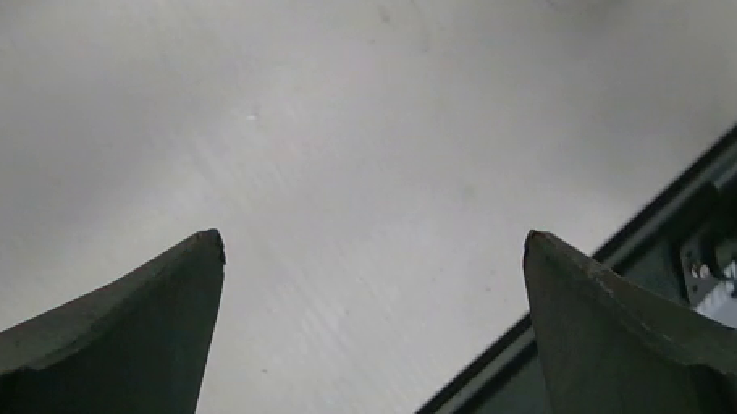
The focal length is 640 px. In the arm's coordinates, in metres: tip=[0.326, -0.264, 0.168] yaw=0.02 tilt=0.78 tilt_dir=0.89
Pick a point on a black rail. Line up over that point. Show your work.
Black rail: at (501, 411)
Going straight down, the gripper lands at: (185, 119)
Error right in the image ≈ 0.199 m
Error up in the image ≈ -0.238 m
Image right, in the arm's axes = (cos(yaw), sin(yaw)) = (cos(0.02), sin(0.02)) = (1.000, 0.020)
Image up, in the arm's axes = (-sin(yaw), cos(yaw)) = (-0.020, 1.000)
Move = error right * image right + error up * image up = 0.199 * (1.000, 0.020) + (-0.238) * (-0.020, 1.000) = (0.204, -0.234) m
Target = tip + move = (0.326, -0.264) + (0.204, -0.234) = (0.530, -0.498) m
Distance to move = sqrt(0.204^2 + (-0.234)^2) = 0.310 m
Lined up already (within 0.02 m)? 0.310 >= 0.02, so no
